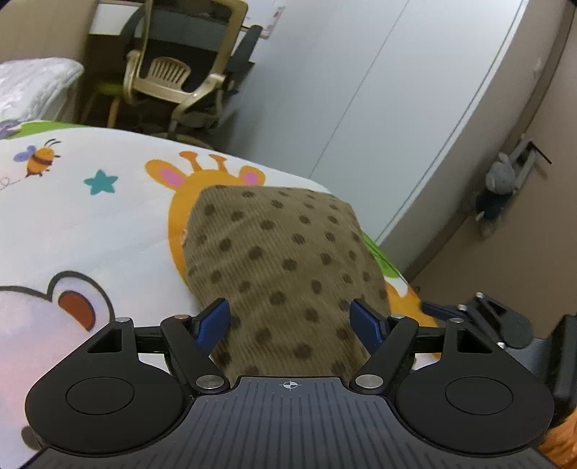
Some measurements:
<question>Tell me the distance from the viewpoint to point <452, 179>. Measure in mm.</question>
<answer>785</answer>
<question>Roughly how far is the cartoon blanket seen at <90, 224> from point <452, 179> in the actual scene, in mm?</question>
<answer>956</answer>
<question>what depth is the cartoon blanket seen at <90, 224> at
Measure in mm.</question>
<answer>215</answer>
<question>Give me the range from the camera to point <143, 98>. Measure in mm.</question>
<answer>948</answer>
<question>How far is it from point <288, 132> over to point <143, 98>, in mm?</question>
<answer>682</answer>
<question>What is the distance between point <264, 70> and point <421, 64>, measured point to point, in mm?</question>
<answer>890</answer>
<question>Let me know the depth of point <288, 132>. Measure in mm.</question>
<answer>1129</answer>
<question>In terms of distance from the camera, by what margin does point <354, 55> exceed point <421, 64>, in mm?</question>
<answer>178</answer>
